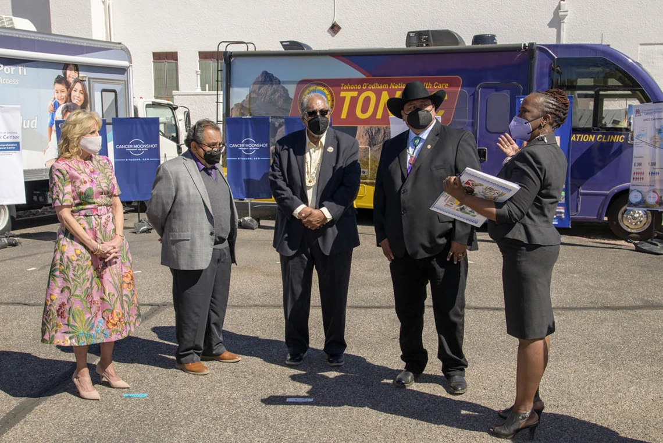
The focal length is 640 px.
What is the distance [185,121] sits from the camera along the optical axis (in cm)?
1395

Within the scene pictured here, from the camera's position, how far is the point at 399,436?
3.68 metres

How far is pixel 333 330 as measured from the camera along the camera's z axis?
4.80 meters

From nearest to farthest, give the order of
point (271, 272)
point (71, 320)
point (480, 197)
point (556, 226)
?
point (480, 197) < point (71, 320) < point (271, 272) < point (556, 226)

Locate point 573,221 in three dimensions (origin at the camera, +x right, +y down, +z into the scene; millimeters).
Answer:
(4410, 0, 11742)

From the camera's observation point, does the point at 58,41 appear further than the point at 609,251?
Yes

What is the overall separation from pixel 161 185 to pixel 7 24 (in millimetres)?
8134

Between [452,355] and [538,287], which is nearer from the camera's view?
[538,287]

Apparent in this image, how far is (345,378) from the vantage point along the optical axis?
4.57 m

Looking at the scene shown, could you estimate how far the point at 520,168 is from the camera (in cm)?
343

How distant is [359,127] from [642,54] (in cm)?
886

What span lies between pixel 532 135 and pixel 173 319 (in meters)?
3.75

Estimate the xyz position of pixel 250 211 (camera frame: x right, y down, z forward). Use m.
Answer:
(-1.53, -0.20, 12.25)

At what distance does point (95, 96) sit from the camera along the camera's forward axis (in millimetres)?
11945

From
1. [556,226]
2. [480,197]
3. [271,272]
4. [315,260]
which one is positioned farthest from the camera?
[556,226]

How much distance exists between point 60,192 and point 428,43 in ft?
25.9

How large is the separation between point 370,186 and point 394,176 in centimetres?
657

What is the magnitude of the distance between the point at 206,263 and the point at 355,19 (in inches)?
562

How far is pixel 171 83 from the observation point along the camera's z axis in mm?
19219

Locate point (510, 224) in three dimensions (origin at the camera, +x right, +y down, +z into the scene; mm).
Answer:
(979, 16, 3510)

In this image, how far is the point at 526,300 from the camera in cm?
353

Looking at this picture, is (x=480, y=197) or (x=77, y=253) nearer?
(x=480, y=197)

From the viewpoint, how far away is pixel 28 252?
9.05m
